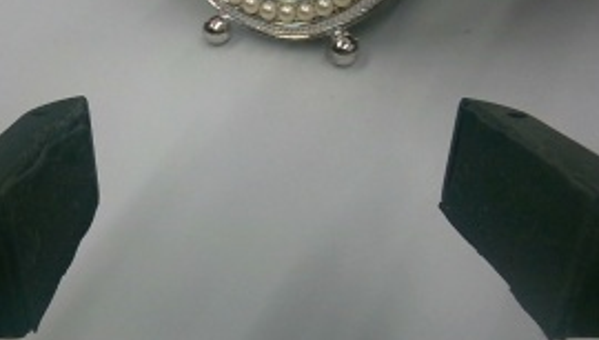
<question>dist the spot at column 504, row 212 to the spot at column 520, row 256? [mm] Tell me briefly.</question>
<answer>Looks like 8 millimetres.</answer>
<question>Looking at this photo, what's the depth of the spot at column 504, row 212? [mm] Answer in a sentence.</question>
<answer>The depth is 91 millimetres.</answer>
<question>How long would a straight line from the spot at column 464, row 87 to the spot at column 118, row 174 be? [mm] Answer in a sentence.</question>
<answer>It comes to 133 millimetres.</answer>
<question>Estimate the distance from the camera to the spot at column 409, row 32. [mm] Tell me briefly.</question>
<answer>Roughly 208 millimetres from the viewpoint.</answer>
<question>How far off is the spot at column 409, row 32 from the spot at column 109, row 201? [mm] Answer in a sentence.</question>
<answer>It comes to 140 millimetres.</answer>
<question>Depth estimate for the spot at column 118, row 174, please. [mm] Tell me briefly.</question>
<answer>Roughly 171 millimetres.</answer>
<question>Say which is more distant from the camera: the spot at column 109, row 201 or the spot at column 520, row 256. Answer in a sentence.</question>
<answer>The spot at column 109, row 201 lies farther out.</answer>
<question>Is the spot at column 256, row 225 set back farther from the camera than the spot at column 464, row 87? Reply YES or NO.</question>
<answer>NO</answer>
